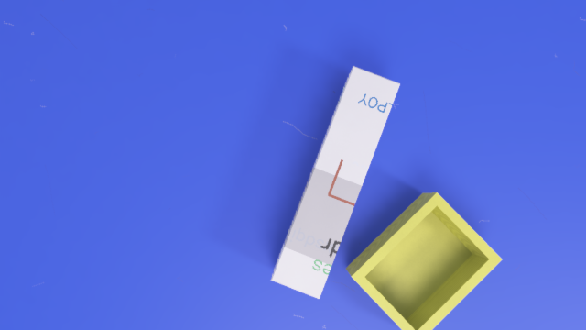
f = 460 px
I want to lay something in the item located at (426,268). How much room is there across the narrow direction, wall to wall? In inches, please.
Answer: about 2 inches
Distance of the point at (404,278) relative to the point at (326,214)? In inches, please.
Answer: about 4 inches
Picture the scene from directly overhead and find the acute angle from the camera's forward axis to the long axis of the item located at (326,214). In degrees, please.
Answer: about 22°
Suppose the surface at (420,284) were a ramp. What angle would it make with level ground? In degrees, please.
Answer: about 0°
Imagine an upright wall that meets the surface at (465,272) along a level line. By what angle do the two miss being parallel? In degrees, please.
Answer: about 0°
